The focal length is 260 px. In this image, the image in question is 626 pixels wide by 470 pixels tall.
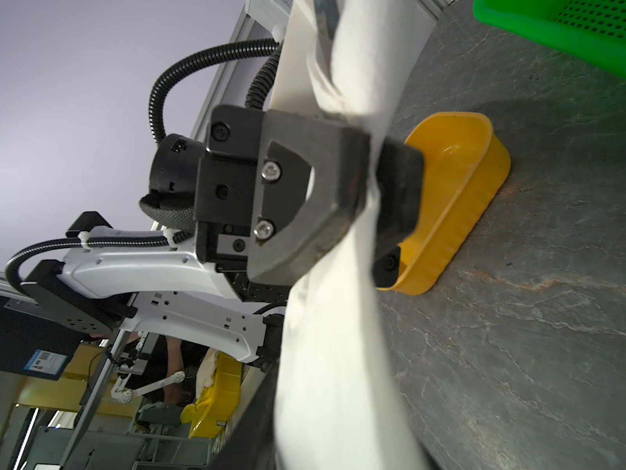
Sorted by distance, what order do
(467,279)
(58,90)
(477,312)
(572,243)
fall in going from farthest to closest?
(58,90), (467,279), (477,312), (572,243)

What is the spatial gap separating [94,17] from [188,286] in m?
0.585

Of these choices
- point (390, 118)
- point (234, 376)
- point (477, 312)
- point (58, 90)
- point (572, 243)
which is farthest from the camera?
point (234, 376)

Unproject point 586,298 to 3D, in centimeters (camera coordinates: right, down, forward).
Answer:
(23.3, 5.1, 21.7)

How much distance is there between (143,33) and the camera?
540mm

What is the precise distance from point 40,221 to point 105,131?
24.8 cm

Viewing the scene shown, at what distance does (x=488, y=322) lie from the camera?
0.280 meters

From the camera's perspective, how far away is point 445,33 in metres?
0.561

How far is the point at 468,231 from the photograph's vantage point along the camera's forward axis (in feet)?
1.080

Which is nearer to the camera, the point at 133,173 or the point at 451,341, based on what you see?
the point at 451,341

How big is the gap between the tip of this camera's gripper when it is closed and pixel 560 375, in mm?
244

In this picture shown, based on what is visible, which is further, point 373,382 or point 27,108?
point 27,108

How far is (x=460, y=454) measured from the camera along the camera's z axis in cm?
26.3

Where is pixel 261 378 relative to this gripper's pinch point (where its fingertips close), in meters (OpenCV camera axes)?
(-0.142, 0.321, 0.648)

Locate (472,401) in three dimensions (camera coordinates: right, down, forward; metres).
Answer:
(0.163, 0.159, 0.269)

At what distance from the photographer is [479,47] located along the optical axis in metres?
0.448

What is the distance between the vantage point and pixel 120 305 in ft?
1.159

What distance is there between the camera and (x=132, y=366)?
83.9cm

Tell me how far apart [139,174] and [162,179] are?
54.1 cm

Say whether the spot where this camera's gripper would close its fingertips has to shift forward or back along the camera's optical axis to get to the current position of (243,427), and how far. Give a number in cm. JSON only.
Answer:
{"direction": "back", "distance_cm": 2.8}

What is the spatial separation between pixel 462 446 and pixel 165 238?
0.363 meters

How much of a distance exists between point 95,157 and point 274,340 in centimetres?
54.8

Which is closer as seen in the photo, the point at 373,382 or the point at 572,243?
the point at 373,382

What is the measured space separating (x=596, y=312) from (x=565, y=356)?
0.042 m

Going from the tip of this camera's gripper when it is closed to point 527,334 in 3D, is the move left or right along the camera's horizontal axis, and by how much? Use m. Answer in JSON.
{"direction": "right", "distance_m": 0.201}

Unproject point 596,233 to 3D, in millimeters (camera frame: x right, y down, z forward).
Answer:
(253, -1, 225)

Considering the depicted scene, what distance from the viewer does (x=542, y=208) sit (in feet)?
0.886
